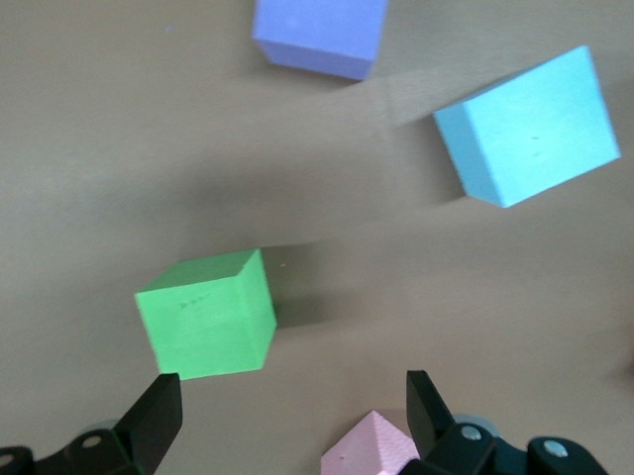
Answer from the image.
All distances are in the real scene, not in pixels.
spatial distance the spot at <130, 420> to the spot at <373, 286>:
7.4 inches
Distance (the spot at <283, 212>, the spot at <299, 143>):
1.9 inches
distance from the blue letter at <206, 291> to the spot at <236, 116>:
not in this picture
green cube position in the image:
<206, 317>
